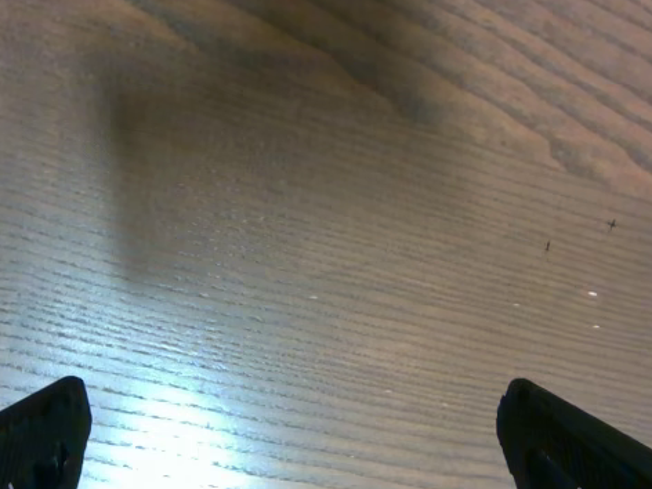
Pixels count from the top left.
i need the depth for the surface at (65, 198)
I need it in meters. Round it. About 0.16 m
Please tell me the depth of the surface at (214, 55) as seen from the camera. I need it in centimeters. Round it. About 17 cm
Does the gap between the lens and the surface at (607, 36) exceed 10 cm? Yes
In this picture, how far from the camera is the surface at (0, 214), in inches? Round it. About 6 in
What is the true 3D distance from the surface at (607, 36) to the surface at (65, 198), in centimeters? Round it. About 25 cm
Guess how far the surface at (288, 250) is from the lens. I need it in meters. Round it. About 0.19 m
